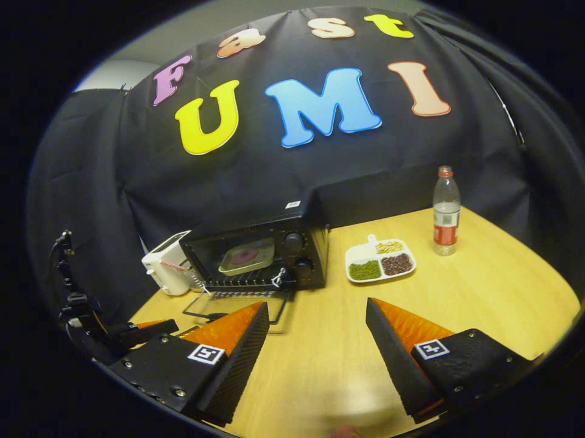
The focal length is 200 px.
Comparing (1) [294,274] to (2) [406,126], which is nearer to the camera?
(1) [294,274]

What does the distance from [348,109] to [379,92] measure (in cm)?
14.3

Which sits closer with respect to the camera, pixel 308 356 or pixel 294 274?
pixel 308 356

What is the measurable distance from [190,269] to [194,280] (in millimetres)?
39

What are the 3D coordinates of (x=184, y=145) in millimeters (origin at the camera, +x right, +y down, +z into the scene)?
(-474, -359, 692)

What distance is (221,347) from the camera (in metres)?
0.074

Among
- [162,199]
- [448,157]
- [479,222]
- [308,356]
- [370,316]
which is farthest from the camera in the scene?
[162,199]

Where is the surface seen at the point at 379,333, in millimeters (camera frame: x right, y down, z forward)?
(53, 82, 95)

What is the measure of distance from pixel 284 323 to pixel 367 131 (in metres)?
0.650

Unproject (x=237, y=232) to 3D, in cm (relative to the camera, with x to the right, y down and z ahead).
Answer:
(-11.3, 3.1, 39.2)

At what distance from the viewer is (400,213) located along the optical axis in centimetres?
62.6

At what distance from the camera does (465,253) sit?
0.306m

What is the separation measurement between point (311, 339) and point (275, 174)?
22.84 inches

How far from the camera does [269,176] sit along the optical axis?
67.8cm

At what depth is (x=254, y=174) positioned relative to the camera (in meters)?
0.687

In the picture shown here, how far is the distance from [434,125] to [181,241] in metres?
0.891

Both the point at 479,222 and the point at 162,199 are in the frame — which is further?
the point at 162,199

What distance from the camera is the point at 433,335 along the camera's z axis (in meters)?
0.064

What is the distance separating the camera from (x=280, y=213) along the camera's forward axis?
400 mm

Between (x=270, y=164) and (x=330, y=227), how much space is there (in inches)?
13.34

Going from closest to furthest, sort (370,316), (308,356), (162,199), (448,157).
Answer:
(370,316)
(308,356)
(448,157)
(162,199)

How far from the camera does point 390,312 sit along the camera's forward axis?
0.104 meters

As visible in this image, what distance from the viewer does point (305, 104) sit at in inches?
21.96
